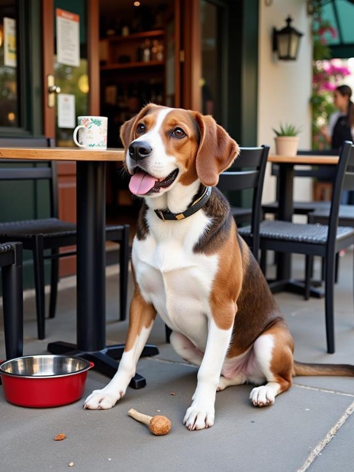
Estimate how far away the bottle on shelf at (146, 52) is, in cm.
847.7
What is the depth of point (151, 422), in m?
2.273
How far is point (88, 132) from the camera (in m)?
2.914
